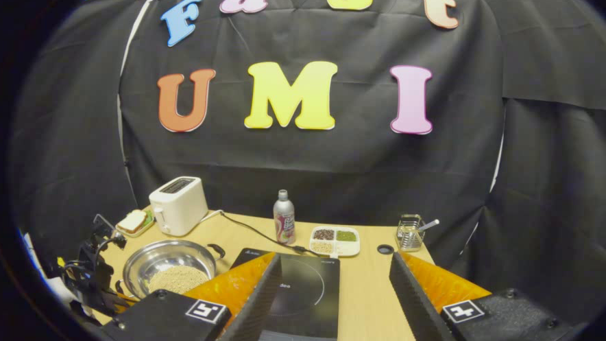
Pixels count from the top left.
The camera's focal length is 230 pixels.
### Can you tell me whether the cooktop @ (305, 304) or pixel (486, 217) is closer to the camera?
It looks like the cooktop @ (305, 304) is nearer.

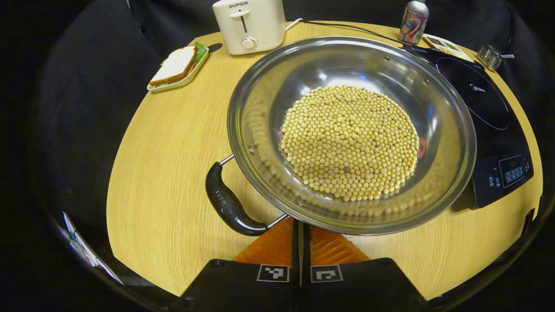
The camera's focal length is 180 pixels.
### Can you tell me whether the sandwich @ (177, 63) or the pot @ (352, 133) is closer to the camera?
It looks like the pot is nearer.

